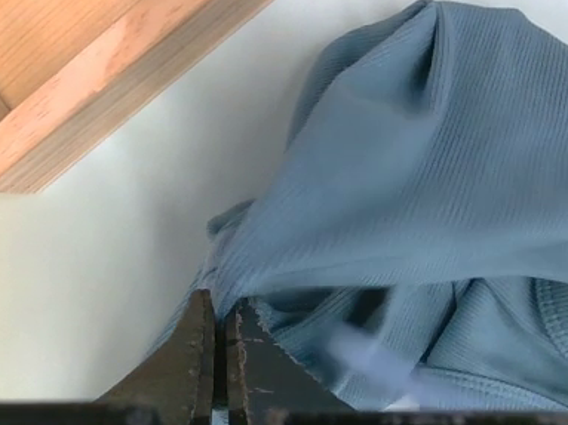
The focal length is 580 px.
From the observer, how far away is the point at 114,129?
0.26 m

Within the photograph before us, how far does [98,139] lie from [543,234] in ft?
0.61

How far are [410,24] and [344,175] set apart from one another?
74mm

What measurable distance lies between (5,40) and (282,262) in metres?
0.19

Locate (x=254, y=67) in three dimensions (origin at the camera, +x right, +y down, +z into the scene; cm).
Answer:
(-1.4, -6.5, 26.4)

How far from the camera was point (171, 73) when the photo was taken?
25.1 centimetres

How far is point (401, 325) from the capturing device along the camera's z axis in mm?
216

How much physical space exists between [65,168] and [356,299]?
14.6cm

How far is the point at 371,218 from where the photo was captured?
0.18 m

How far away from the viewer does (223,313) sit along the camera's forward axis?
4.89 inches

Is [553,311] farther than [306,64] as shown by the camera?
No

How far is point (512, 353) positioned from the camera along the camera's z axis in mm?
227

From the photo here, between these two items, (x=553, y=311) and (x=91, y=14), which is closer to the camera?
(x=553, y=311)

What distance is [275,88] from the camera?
0.866 feet

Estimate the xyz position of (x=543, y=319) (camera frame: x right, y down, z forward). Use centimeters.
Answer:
(9.5, 3.9, 22.0)

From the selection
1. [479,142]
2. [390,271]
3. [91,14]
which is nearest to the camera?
[390,271]

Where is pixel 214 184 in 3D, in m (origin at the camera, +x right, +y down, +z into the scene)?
(-0.032, -0.013, 0.265)

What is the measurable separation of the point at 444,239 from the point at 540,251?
4.1 cm

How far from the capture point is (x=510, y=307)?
0.720 ft

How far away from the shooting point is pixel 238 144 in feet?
0.87

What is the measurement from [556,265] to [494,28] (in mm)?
91

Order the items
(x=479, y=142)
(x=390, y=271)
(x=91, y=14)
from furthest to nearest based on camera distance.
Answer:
1. (x=91, y=14)
2. (x=479, y=142)
3. (x=390, y=271)

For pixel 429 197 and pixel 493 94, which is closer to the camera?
pixel 429 197
